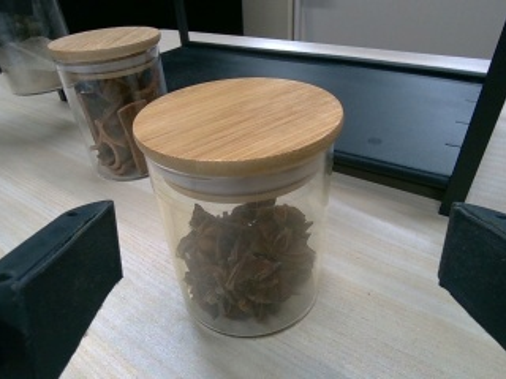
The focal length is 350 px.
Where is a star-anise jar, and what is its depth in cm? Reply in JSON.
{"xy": [236, 136], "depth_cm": 9.8}
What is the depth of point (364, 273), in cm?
16.2
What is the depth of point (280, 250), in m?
0.11
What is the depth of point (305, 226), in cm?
11.4
